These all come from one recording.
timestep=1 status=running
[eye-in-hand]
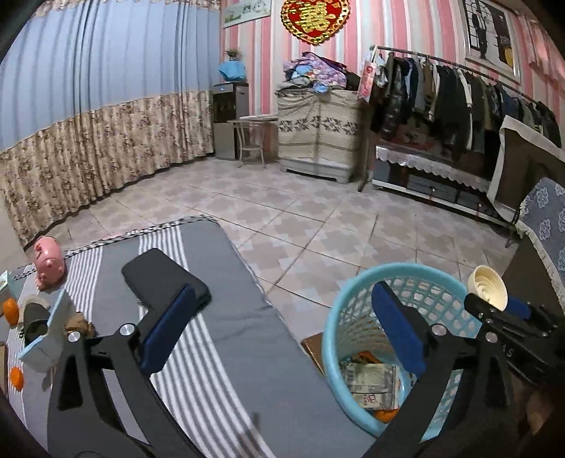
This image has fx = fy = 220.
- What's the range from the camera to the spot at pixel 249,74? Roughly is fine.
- 235 centimetres
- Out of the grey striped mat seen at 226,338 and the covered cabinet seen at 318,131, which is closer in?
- the grey striped mat
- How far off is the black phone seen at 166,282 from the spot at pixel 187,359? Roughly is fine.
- 12 centimetres
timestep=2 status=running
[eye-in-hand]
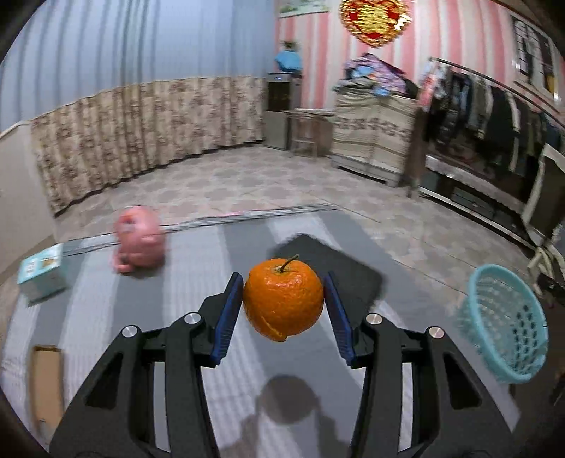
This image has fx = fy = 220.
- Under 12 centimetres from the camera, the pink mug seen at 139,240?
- no
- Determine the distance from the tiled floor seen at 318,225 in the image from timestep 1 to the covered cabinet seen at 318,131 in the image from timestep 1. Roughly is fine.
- 100 centimetres
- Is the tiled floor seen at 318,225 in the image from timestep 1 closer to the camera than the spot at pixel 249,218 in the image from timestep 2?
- no
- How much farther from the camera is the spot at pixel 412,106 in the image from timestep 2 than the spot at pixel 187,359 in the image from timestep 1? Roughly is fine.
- 125 centimetres
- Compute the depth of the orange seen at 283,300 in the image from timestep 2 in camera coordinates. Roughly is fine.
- 10 centimetres
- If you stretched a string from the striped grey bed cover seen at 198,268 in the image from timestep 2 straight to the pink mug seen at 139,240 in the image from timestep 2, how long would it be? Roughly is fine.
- 9 centimetres
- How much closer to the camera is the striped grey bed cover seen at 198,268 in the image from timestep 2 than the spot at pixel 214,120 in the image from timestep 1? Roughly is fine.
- 231 centimetres
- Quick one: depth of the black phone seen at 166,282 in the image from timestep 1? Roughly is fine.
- 26 centimetres
